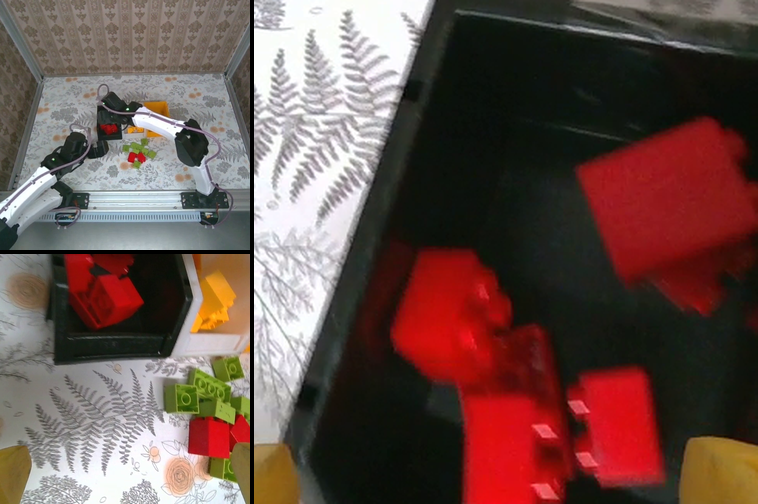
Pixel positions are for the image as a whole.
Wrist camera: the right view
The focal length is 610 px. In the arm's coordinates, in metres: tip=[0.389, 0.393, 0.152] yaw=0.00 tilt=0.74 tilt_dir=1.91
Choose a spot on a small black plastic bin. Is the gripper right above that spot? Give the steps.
Small black plastic bin: at (369, 257)
Spot straight below the gripper: (579, 431)
Gap right in the picture ≈ -0.048 m
Gap up in the picture ≈ 0.048 m
Picture right, in the arm's axes = (cos(yaw), sin(yaw)) = (cos(0.00), sin(0.00)) = (1.000, 0.000)
Picture up, in the arm's axes = (-sin(yaw), cos(yaw)) = (0.000, 1.000)
Move = gap right × picture right + gap up × picture up = -0.048 × (1.000, 0.000) + 0.048 × (0.000, 1.000) = (-0.048, 0.048) m
Target = tip + move = (0.389, 0.393) + (-0.048, 0.048) = (0.341, 0.441) m
Distance to move = √((-0.048)² + 0.048²) = 0.068 m
Lined up (within 0.02 m)? 0.068 ≥ 0.02, so no
